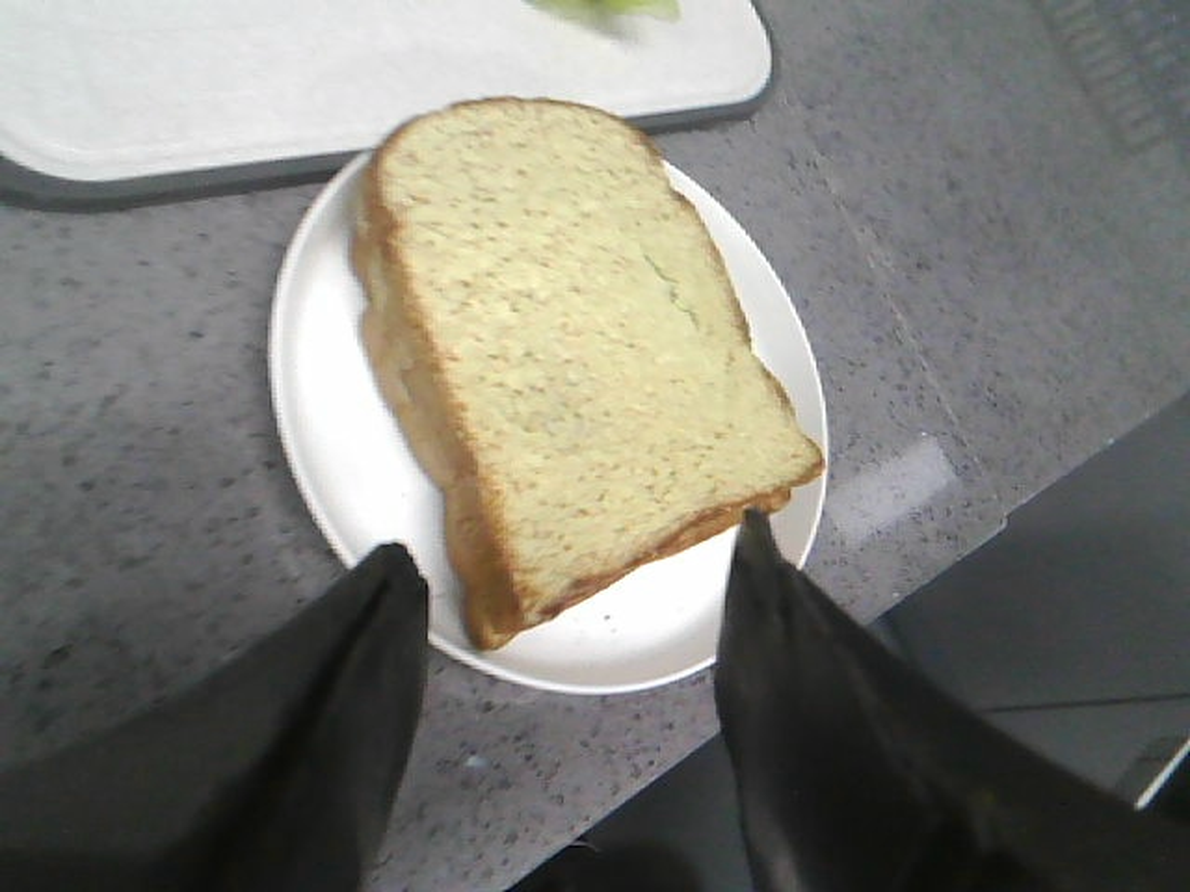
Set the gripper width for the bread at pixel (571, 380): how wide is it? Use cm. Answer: 10.9 cm
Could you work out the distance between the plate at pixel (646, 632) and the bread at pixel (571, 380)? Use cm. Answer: 8.2 cm
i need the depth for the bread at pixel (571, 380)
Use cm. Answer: 24.2 cm
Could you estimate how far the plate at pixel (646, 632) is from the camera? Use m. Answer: 0.271 m
